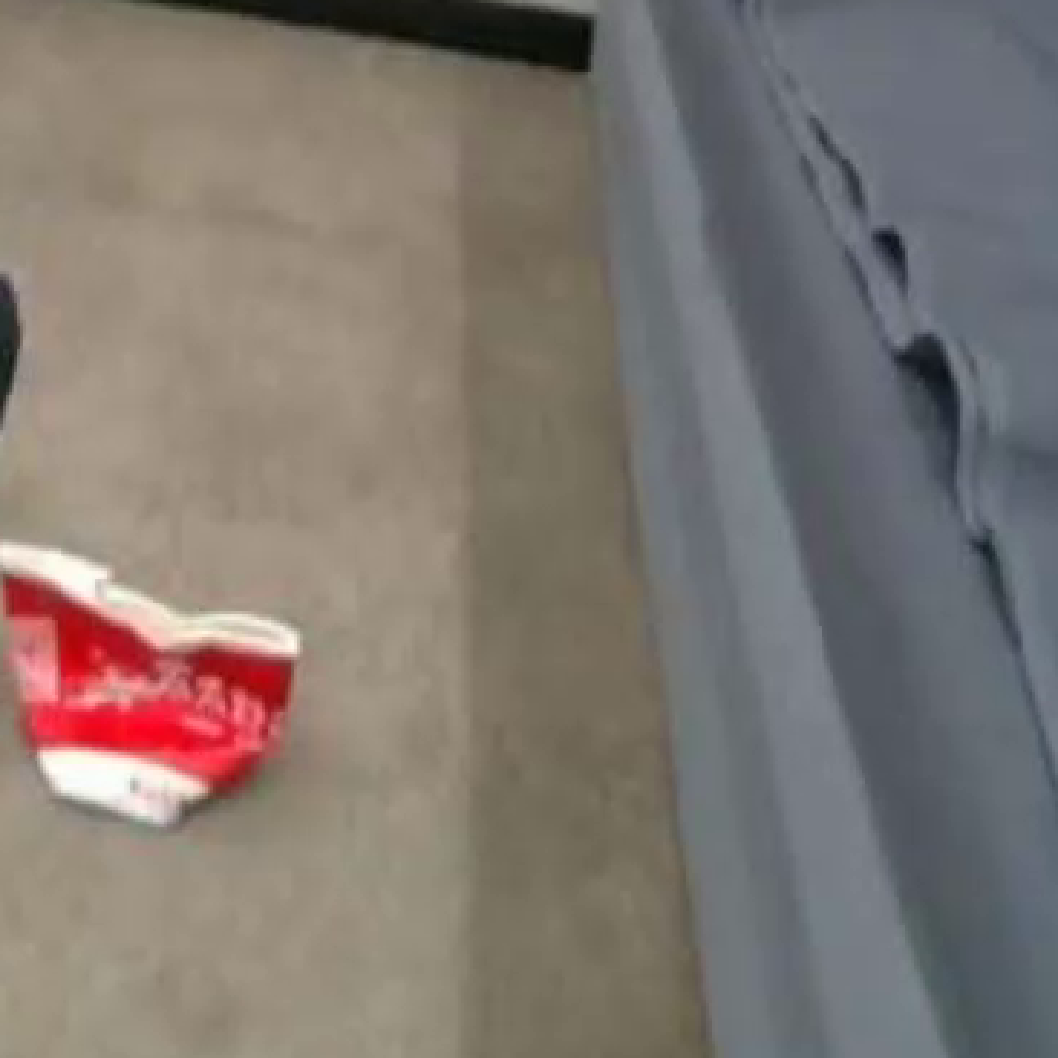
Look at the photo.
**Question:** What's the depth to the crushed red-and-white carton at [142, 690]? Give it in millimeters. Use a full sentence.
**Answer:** The camera is separated from the crushed red-and-white carton at [142, 690] by 757 mm.

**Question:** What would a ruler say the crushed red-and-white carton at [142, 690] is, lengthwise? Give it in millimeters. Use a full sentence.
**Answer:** The maximum extent of the crushed red-and-white carton at [142, 690] is roughly 151 mm.

